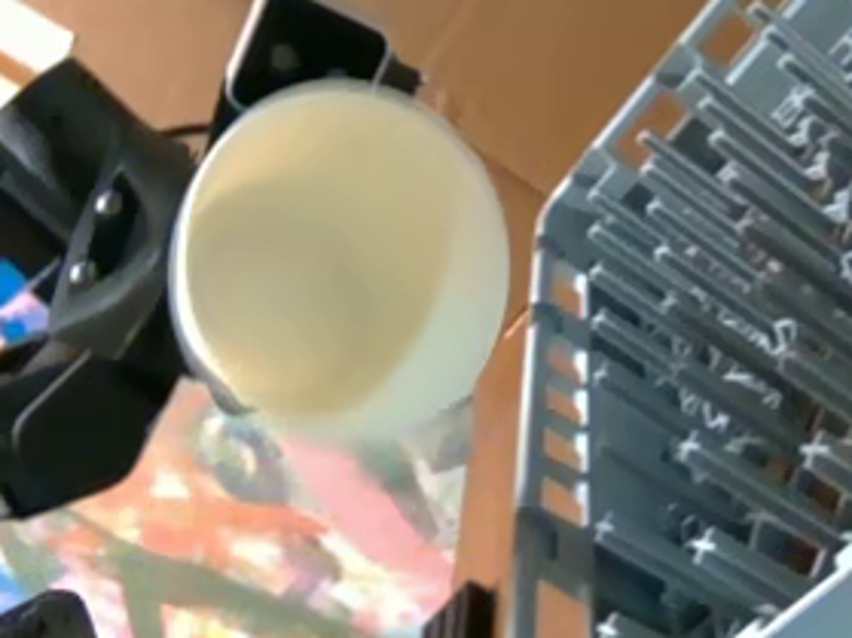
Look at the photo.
width check, the cup at [343, 242] vs 100 millimetres: is it wider
True or false?
false

Camera distance of the cup at [343, 242] (millimetres)? Number only.
252

